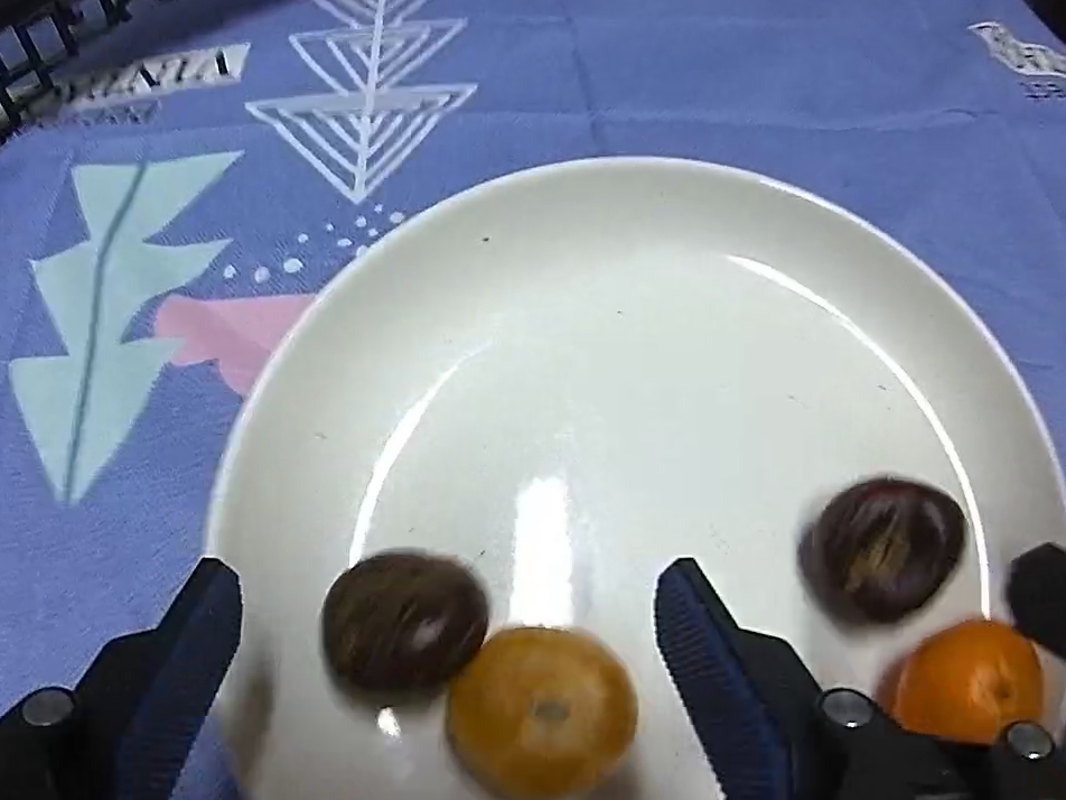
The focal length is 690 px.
Q1. The dark purple fruit at (402, 621) width (cm)? Return JSON.
A1. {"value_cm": 3.9}

Q2. Where along the depth axis is the dark purple fruit at (402, 621), counting from the camera (cm)? Return JSON.
A2. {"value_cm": 15.2}

Q3. In this picture, how far from the camera is the white plate at (589, 373) (cm)? Return JSON.
A3. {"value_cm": 20.8}

